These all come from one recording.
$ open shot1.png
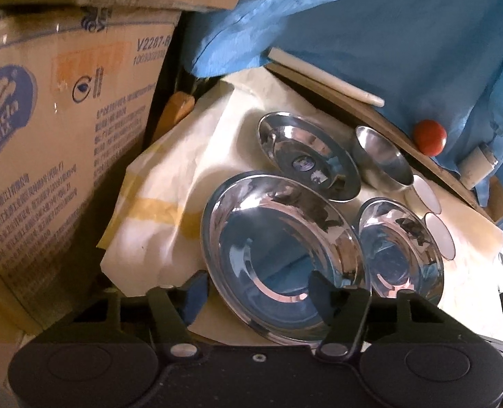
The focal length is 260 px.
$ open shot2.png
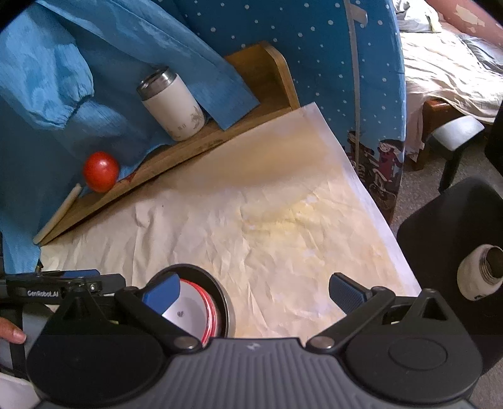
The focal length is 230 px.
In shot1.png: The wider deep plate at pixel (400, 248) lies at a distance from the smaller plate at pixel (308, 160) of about 173mm.
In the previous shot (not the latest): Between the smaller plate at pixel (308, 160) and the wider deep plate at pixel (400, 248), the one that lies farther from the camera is the smaller plate.
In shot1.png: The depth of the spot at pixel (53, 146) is 107mm.
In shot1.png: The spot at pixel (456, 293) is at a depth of 311mm.
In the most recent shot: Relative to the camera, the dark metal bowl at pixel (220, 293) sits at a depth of 209mm.
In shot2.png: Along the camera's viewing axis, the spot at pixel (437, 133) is 357mm out.
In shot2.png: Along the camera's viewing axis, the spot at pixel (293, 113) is 267mm out.
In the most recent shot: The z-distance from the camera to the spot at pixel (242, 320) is 234mm.
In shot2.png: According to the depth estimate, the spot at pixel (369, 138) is 431mm from the camera.
